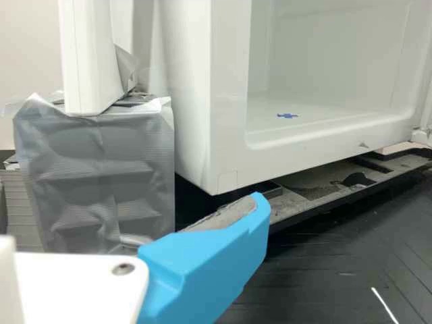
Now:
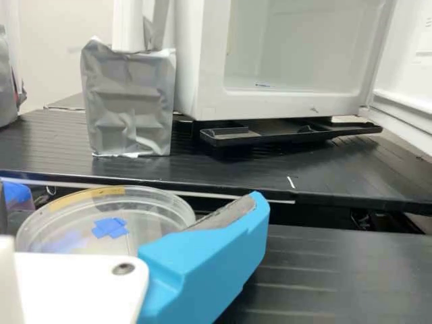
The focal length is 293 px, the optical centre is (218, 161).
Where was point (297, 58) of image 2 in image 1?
[318, 70]
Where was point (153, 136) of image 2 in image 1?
[147, 229]
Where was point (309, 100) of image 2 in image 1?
[357, 134]
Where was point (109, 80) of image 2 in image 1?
[67, 160]
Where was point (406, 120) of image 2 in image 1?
out of view
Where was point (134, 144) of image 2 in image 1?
[119, 245]
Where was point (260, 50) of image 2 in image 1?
[268, 62]
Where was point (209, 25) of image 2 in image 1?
[221, 54]
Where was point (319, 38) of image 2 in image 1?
[347, 44]
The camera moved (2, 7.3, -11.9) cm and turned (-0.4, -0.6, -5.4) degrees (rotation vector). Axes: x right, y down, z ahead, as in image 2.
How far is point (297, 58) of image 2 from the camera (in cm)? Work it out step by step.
Same point in image 1: (318, 70)
Lens distortion: small
Corrected for the turn = (318, 70) rotated by (0.4, 0.6, 5.4) degrees = (330, 77)
Disparity in x = 330 - 297 = 33 px
Pixels from centre = 330 - 218 = 112 px
Depth = (focal length × move right - pixels from centre × move ahead) / disparity = (293 × 2 - 112 × (-11.9)) / 33 = (586 - (-1332.8)) / 33 = 1918.8 / 33 = 58.1 cm
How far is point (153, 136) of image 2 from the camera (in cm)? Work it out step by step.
Same point in image 1: (147, 229)
Lens distortion: small
Corrected for the turn = (147, 229) rotated by (0.4, 0.6, 5.4) degrees = (144, 220)
Disparity in y = 220 - 136 = 84 px
Pixels from centre = 220 - 161 = 59 px
Depth = (focal length × move down - pixels from centre × move ahead) / disparity = (293 × 7.3 - 59 × (-11.9)) / 84 = (2138.9 - (-702.1)) / 84 = 2841 / 84 = 33.8 cm
